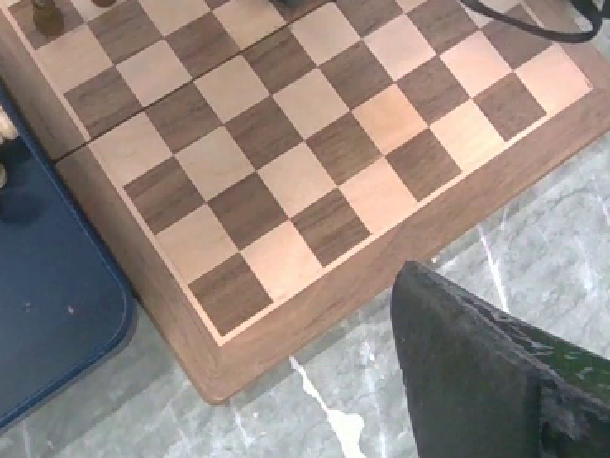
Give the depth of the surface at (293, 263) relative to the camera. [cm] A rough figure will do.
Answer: 36 centimeters
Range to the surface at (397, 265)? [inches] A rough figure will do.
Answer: 15 inches
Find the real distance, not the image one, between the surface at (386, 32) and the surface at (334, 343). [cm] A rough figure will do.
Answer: 17 centimeters
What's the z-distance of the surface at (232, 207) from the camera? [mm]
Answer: 360 millimeters
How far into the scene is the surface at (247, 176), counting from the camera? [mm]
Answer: 365 millimeters
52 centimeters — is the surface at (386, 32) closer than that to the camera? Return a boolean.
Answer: true
